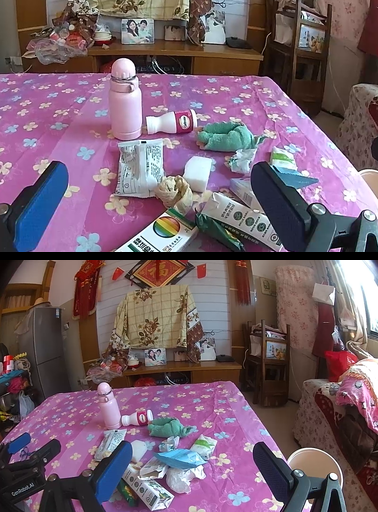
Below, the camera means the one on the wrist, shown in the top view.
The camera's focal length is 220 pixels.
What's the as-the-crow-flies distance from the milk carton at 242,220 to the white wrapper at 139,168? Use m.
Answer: 0.18 m
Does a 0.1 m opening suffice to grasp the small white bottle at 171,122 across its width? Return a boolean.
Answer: true
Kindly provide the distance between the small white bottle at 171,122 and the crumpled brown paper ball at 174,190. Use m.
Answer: 0.19 m
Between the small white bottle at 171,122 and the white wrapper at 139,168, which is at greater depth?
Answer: the small white bottle
